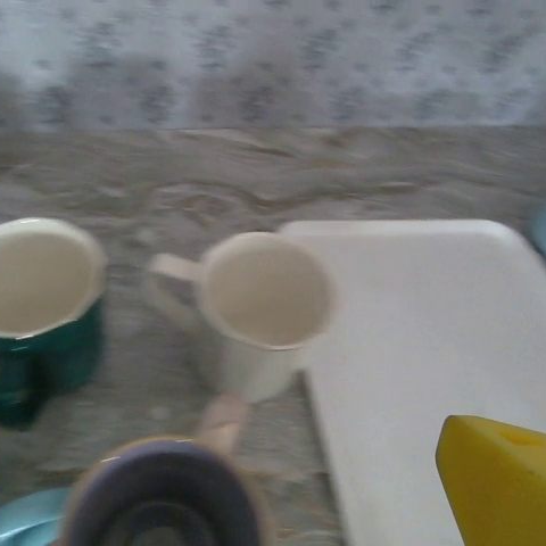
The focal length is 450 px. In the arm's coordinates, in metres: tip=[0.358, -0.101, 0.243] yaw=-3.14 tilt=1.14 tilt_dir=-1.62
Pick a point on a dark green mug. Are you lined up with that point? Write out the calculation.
Dark green mug: at (26, 297)
Going straight down, the gripper lands: below the image
Offset right in the image ≈ -0.094 m
Offset up in the image ≈ 0.119 m
Image right, in the arm's axes = (cos(yaw), sin(yaw)) = (cos(-3.14), sin(-3.14)) = (-1.000, -0.002)
Image up, in the arm's axes = (-sin(yaw), cos(yaw)) = (0.002, -1.000)
Move = offset right × image right + offset up × image up = -0.094 × (-1.000, -0.002) + 0.119 × (0.002, -1.000) = (0.094, -0.119) m
Target = tip + move = (0.358, -0.101) + (0.094, -0.119) = (0.452, -0.220) m
Length of the move = √(0.094² + (-0.119)²) = 0.152 m
Lined up (within 0.02 m)? 0.152 ≥ 0.02, so no
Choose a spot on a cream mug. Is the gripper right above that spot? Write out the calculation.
Cream mug: at (259, 307)
Going straight down, the gripper lands: below the image
Offset right in the image ≈ 0.044 m
Offset up in the image ≈ 0.131 m
Image right, in the arm's axes = (cos(yaw), sin(yaw)) = (cos(-3.14), sin(-3.14)) = (-1.000, -0.002)
Image up, in the arm's axes = (-sin(yaw), cos(yaw)) = (0.002, -1.000)
Move = offset right × image right + offset up × image up = 0.044 × (-1.000, -0.002) + 0.131 × (0.002, -1.000) = (-0.044, -0.131) m
Target = tip + move = (0.358, -0.101) + (-0.044, -0.131) = (0.314, -0.232) m
Length of the move = √((-0.044)² + (-0.131)²) = 0.138 m
Lined up (within 0.02 m)? 0.138 ≥ 0.02, so no
